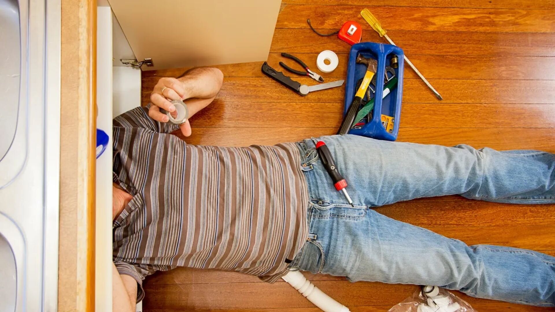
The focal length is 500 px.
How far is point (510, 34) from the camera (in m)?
1.763
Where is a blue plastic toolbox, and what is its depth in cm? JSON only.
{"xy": [379, 103], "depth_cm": 158.9}
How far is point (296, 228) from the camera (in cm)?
135.3
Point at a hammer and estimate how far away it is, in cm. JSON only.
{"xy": [358, 93], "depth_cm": 161.1}
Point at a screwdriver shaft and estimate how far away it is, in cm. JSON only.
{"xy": [417, 71], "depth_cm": 170.1}
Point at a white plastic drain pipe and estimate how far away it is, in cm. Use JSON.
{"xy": [313, 292], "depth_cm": 155.8}
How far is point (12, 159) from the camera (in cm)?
98.0
